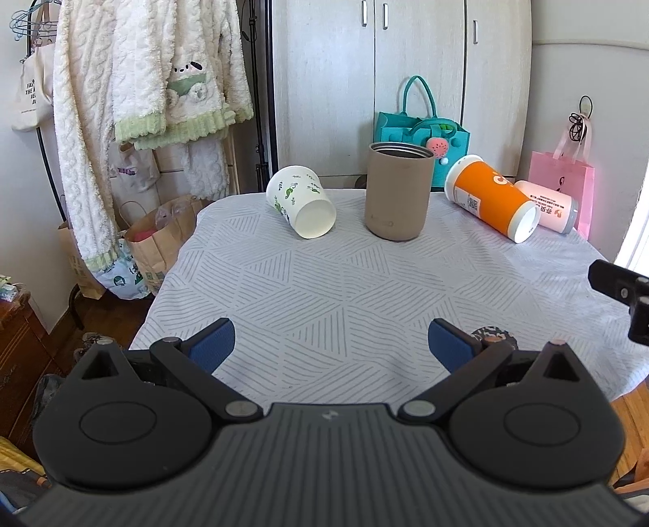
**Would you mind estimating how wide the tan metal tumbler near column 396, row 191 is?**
0.073 meters

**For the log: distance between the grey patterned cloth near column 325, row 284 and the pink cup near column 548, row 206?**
0.361 meters

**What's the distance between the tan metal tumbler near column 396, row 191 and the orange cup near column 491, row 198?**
0.152 meters

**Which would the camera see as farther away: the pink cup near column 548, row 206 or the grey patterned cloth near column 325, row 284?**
the pink cup

